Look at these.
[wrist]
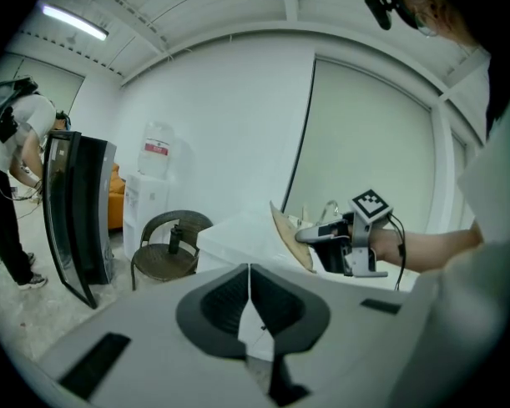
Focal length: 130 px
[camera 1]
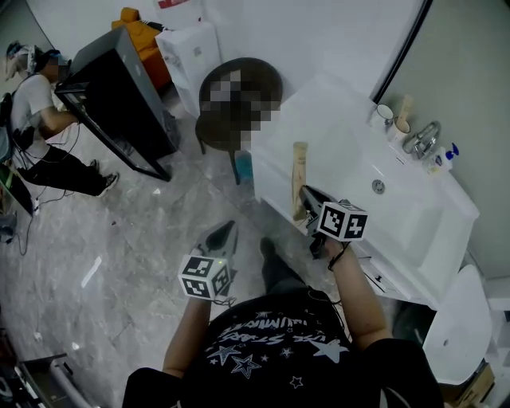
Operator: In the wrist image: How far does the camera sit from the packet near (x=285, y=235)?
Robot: 27.6cm
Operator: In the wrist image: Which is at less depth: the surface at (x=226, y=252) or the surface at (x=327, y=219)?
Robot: the surface at (x=226, y=252)
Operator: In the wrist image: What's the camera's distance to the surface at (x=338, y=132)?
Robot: 84.0cm
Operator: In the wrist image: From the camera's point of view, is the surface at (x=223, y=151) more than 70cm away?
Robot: yes
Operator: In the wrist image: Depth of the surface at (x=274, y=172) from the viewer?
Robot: 82.4cm
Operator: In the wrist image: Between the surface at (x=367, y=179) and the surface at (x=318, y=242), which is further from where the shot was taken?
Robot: the surface at (x=367, y=179)
